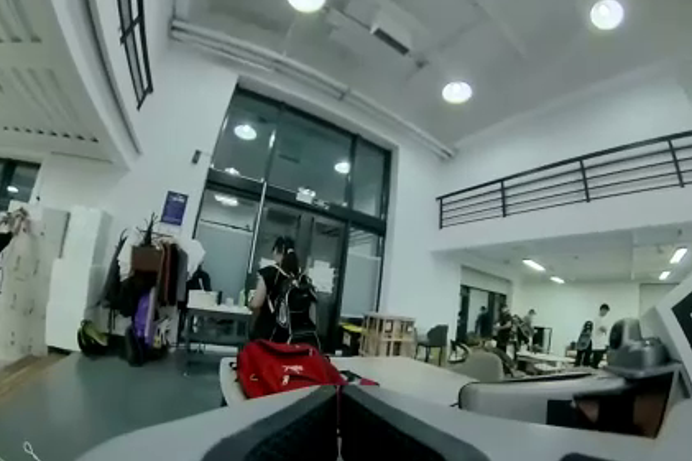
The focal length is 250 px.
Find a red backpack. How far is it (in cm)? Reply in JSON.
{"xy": [288, 369], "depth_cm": 79.8}
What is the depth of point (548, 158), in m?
3.169
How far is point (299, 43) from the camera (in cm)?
323.8
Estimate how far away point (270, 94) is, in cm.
369.1
